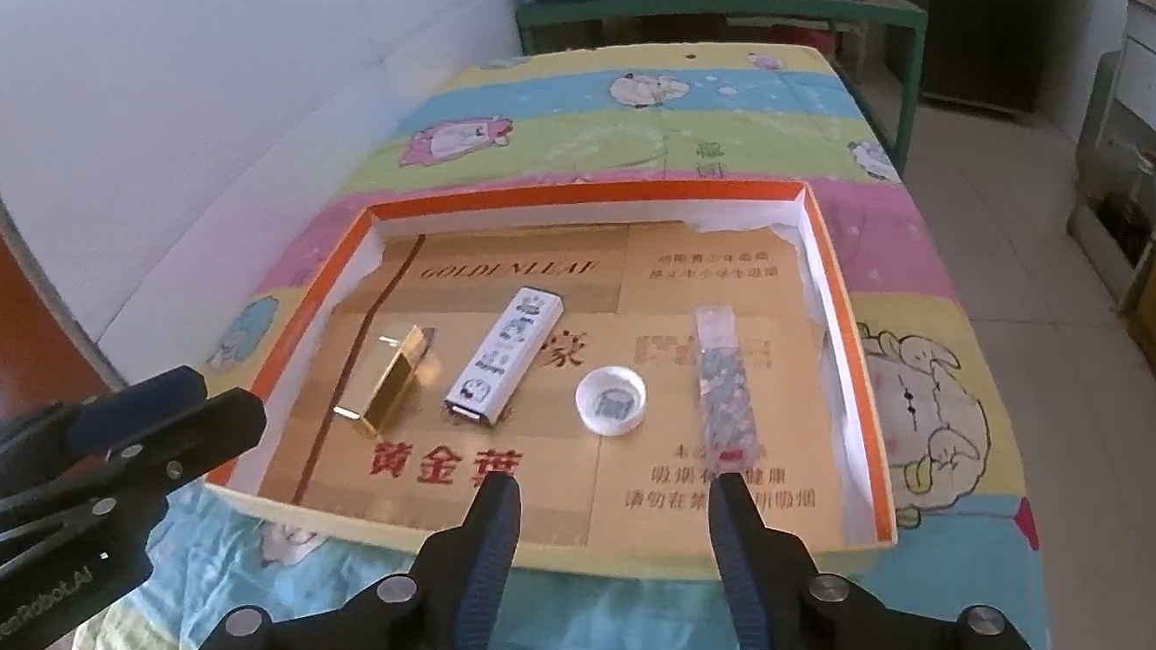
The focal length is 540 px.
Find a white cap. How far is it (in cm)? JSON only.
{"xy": [611, 397], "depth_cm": 23.7}
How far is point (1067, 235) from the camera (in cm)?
108.3
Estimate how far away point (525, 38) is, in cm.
93.3
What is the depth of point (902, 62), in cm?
174.1
